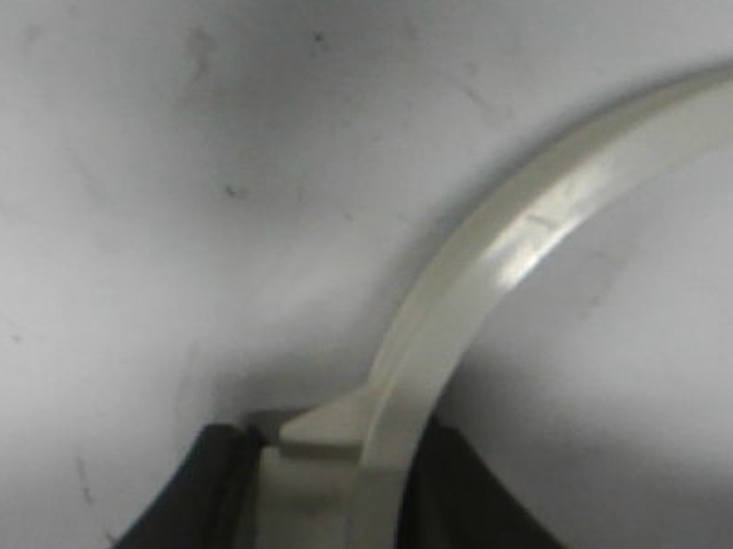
depth at the spot at pixel x=276, y=290 (cm): 12.0
true distance the spot at pixel x=476, y=157 to the spot at pixel x=681, y=542 (cm): 6.3
the spot at pixel x=681, y=542 compared to the spot at pixel x=460, y=298, nearer: spot at pixel x=460, y=298
